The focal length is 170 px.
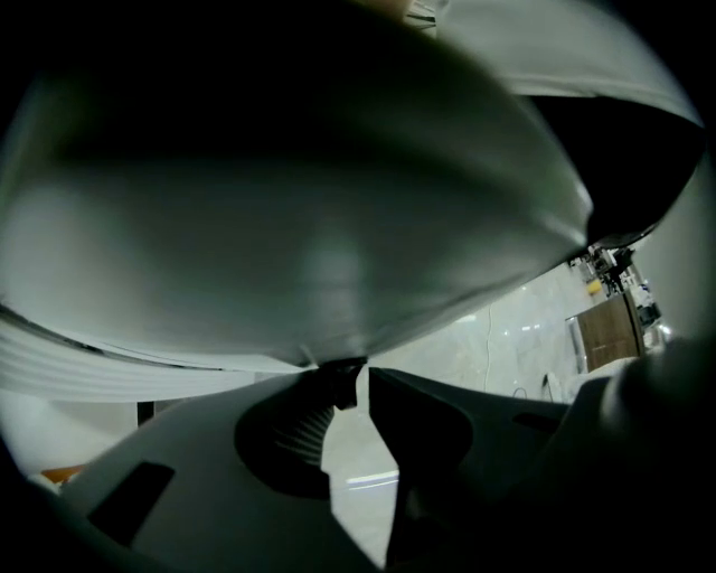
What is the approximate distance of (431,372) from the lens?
0.622 meters

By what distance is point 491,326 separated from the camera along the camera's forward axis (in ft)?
2.035

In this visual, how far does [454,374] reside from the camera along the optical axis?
61.6 cm

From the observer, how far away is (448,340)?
0.637 metres

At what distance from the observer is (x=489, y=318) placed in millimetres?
624

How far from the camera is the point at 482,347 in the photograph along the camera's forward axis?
619mm

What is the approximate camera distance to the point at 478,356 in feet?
2.044

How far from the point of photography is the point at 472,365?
0.619 metres

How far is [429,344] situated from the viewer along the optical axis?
2.107ft
